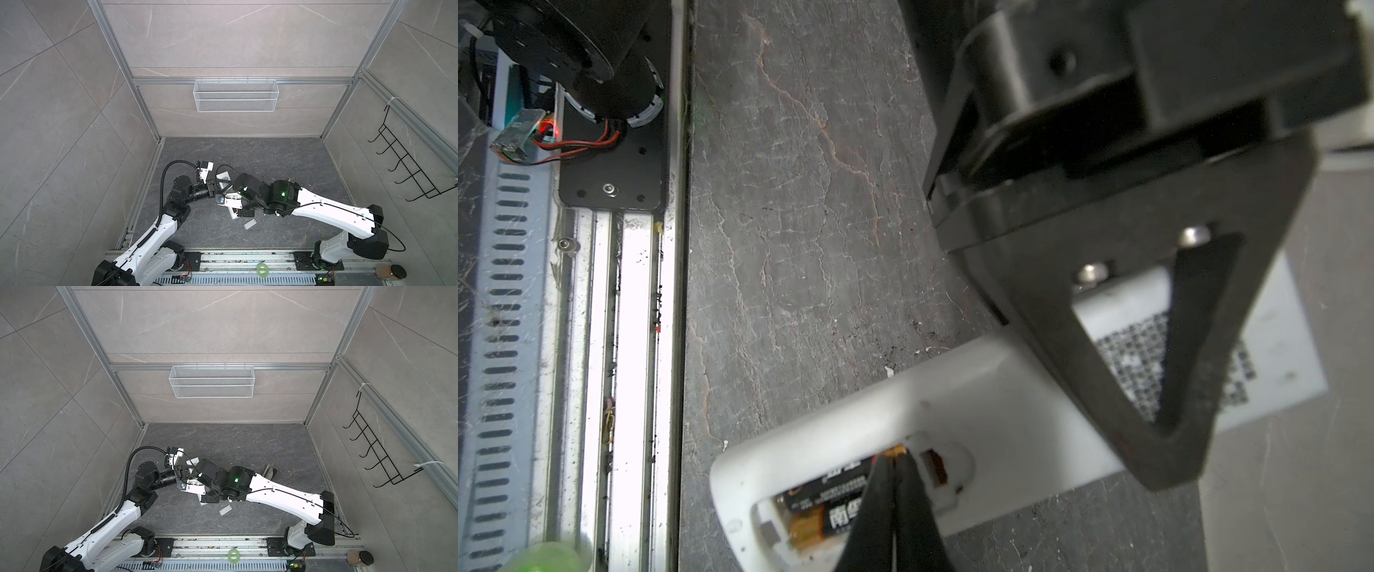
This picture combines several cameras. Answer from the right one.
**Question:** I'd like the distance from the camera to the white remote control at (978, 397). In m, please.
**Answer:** approximately 0.09 meters

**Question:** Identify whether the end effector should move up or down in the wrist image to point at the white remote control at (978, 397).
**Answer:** up

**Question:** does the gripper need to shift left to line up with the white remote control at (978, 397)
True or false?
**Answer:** false

